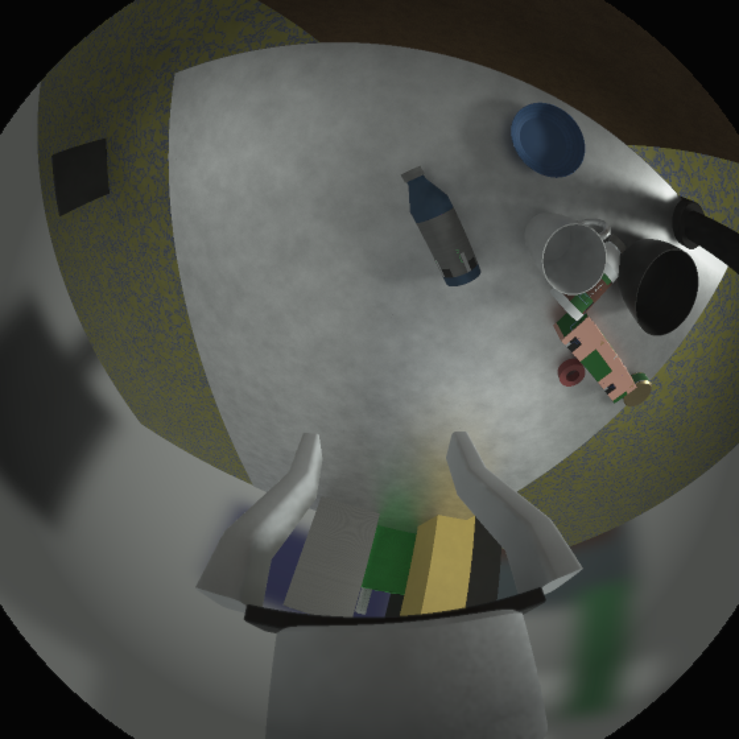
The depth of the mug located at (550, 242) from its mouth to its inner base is 4.1 inches.
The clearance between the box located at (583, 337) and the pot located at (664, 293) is 2.6 inches.
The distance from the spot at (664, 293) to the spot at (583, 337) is 8.6 inches.
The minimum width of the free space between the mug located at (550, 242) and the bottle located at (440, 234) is 3.1 inches.
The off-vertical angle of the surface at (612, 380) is 90 deg.
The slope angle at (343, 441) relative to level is 0 deg.
